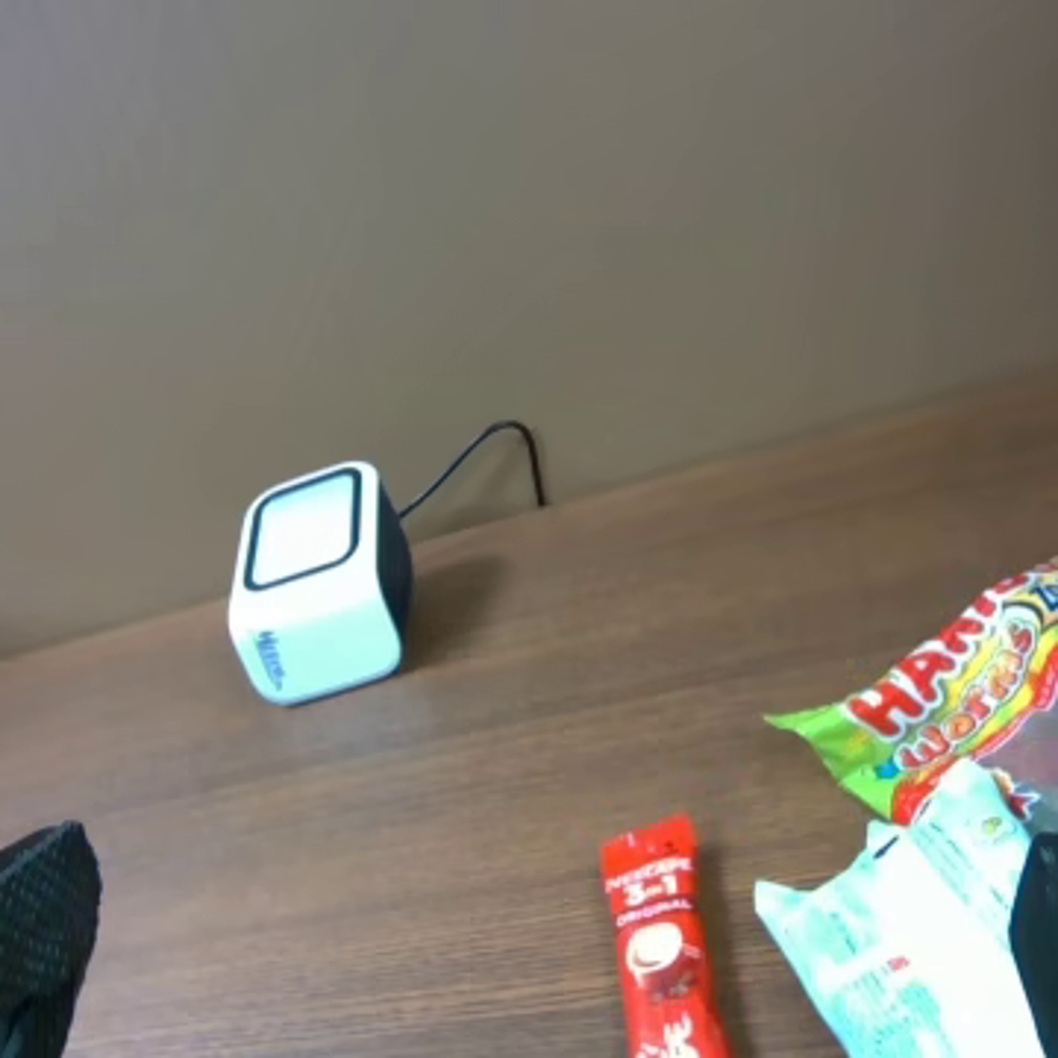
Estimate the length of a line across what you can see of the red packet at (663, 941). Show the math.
Real size ~ 2.6 cm
Opposite edges: (619, 948), (703, 935)
Size in pixels = sqrt((703 - 619)**2 + (948 - 935)**2) = 85 px
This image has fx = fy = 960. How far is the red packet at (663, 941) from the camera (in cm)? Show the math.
Distance = focal length * real size / size in pixels = 960 * 2.6 / 85 = 29.4 cm
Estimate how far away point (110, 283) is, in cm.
60.8
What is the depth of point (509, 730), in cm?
44.4
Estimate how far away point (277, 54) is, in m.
0.53
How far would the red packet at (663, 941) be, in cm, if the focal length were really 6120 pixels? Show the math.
Distance = focal length * real size / size in pixels = 6120 * 2.6 / 85 = 187.2 cm
